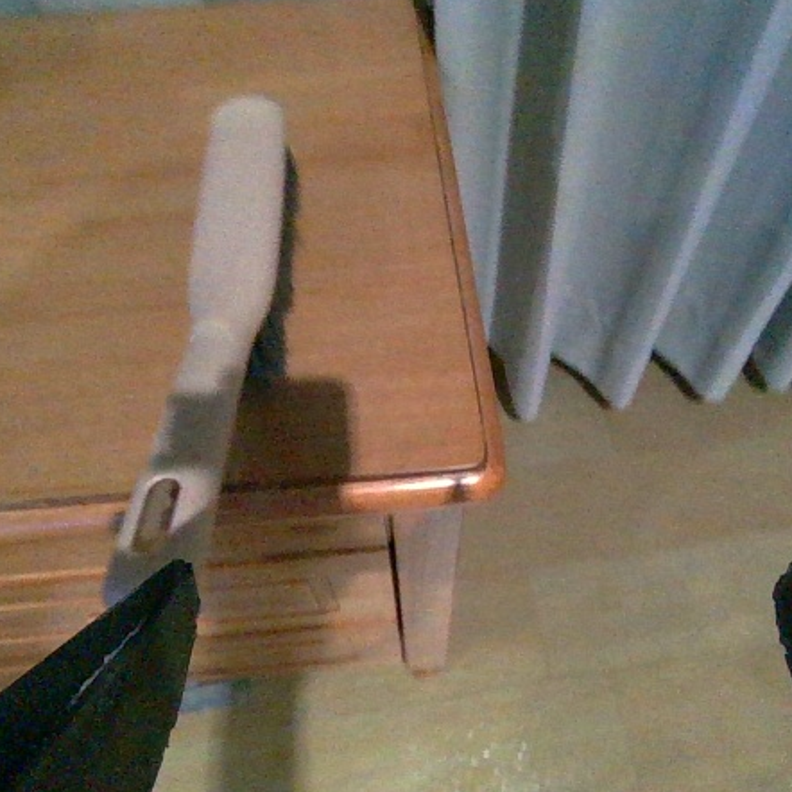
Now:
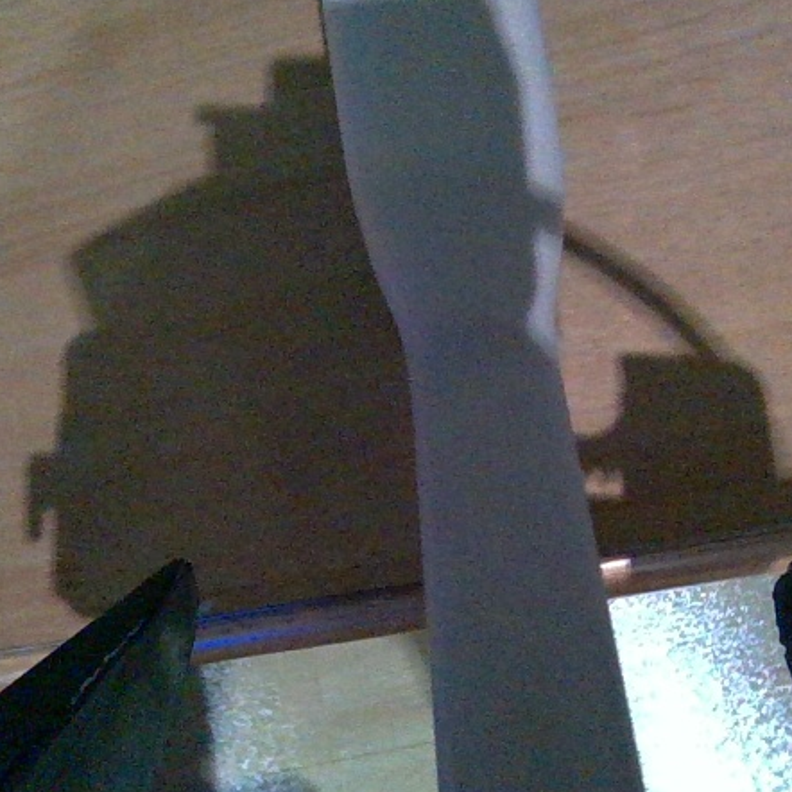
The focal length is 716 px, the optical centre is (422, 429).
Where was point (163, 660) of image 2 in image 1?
on the gripper
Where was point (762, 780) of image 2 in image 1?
out of view
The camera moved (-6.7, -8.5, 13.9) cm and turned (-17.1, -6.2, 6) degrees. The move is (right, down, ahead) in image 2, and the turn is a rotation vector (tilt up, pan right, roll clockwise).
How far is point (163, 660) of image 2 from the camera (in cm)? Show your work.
In image 1: it moves with the camera, so can't triangulate
Estimated depth ≈ 9.0 cm
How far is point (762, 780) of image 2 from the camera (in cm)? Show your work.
In image 1: out of view, so can't triangulate
Estimated depth ≈ 57.7 cm
